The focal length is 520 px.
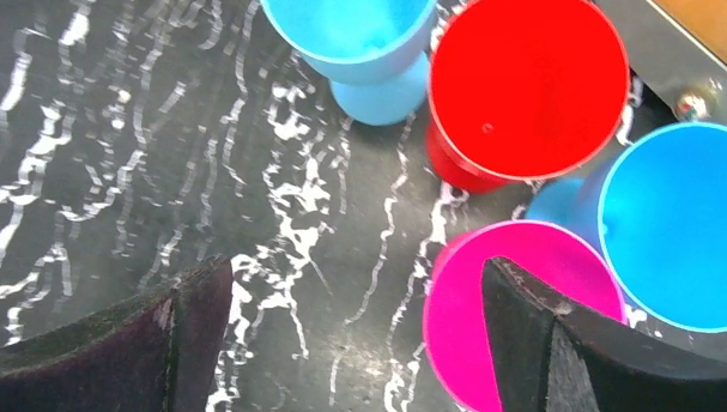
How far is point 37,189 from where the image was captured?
41.7 centimetres

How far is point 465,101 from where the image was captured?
28.0cm

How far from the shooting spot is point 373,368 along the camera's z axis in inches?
14.99

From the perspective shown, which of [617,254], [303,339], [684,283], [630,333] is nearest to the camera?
[630,333]

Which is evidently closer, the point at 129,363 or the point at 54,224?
the point at 129,363

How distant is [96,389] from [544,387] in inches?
2.96

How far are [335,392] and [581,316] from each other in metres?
0.32

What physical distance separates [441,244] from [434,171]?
54 mm

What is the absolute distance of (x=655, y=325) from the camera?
357 millimetres

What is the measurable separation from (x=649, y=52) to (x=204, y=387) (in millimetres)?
314

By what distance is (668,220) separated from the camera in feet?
0.91

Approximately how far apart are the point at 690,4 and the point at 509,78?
96 millimetres

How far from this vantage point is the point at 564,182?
0.37 metres

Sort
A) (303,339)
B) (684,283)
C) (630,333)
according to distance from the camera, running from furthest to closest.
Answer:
(303,339)
(684,283)
(630,333)

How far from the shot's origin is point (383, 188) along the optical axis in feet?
1.26

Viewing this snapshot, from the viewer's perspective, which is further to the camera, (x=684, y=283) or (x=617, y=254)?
(x=617, y=254)

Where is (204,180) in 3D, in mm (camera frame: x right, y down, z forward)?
(-121, -20, 402)

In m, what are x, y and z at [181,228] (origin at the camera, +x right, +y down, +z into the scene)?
(-0.139, 0.017, 0.402)

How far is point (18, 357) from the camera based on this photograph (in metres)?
0.08

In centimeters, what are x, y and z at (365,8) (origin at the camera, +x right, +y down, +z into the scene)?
(0.2, -11.8, 31.0)

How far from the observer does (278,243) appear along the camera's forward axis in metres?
0.39

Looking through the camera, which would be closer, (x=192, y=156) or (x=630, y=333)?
(x=630, y=333)

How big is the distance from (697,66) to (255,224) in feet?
1.01
